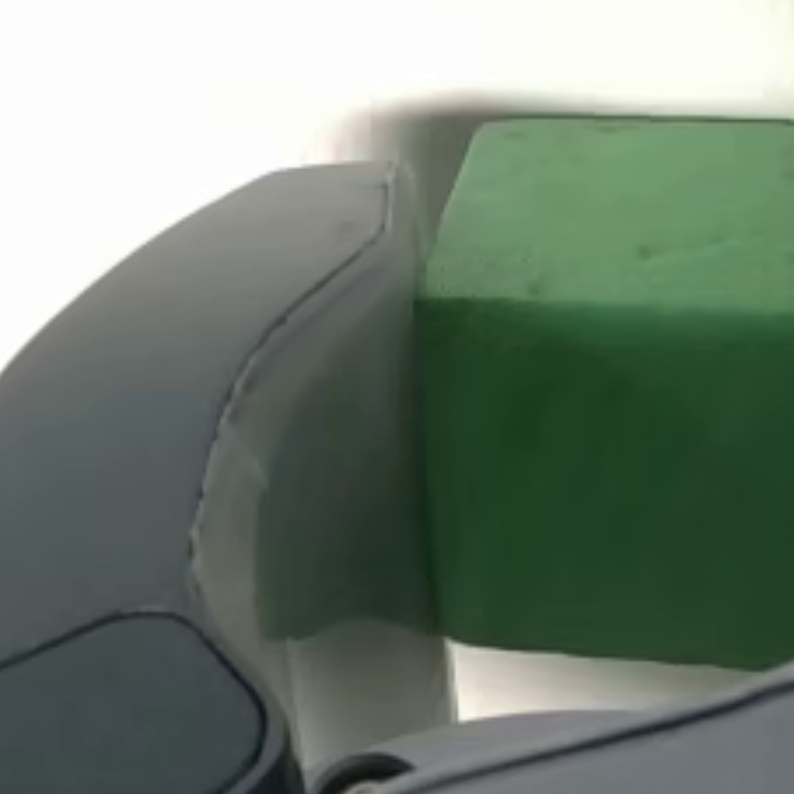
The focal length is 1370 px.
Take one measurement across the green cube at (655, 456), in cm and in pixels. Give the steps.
Real size ≈ 5.4 cm
Edges: (655, 120), (655, 659)
Apparent size = 659 - 120 = 539 px
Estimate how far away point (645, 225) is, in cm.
12.2
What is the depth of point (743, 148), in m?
0.137
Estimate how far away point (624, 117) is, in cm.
14.9
